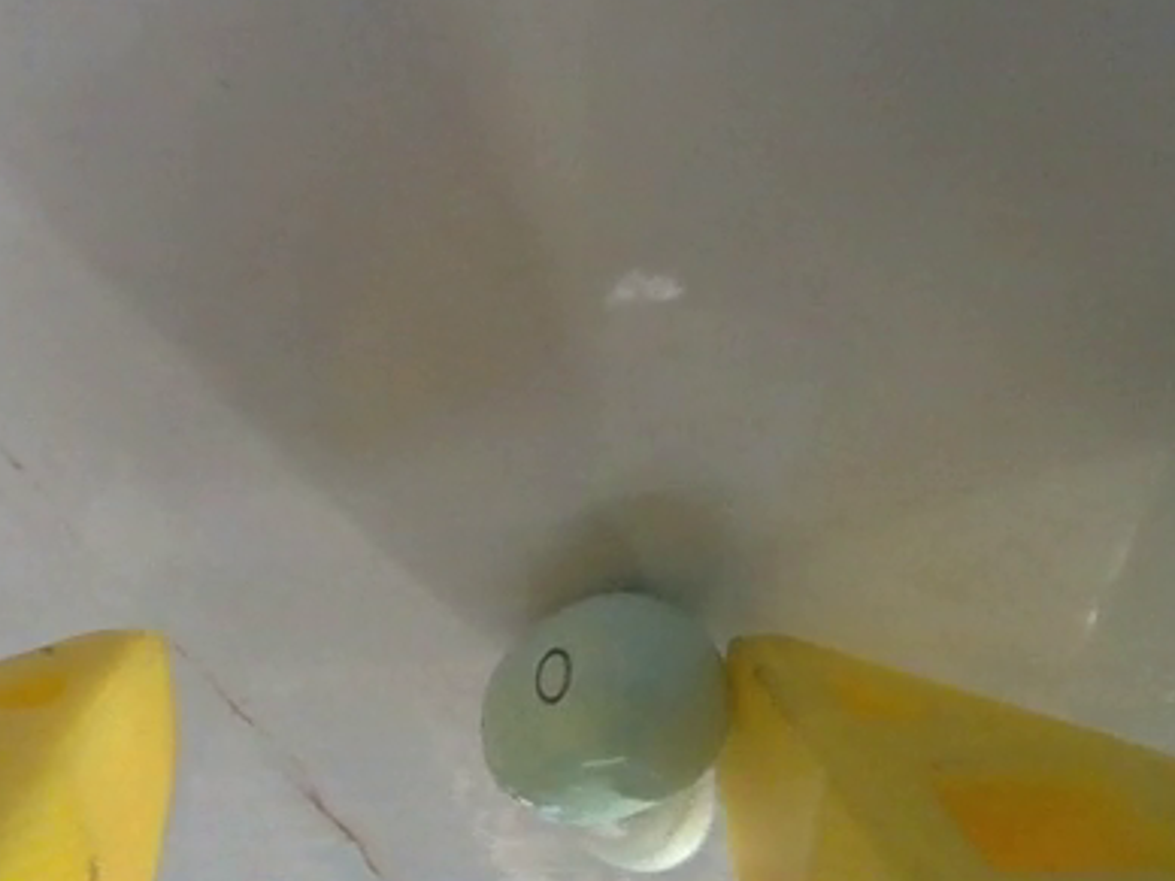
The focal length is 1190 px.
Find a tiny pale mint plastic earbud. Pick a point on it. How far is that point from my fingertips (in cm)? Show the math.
Where the fingertips would meet: pixel (447, 692), depth ≈ 9.4 cm
Tiny pale mint plastic earbud: pixel (607, 719), depth ≈ 9.1 cm
Forward = object depth − fingertip depth = 9.1 − 9.4 = -0.3 cm
Right of the fingertips ≈ 1.2 cm
Down from the fingertips ≈ 0.1 cm
Distance = √(forward² + right² + down²) = √((-0.3)² + 1.2² + 0.1²) = 1.2 cm
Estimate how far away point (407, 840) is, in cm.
12.2
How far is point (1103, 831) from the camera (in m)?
0.067
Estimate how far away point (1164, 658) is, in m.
0.081
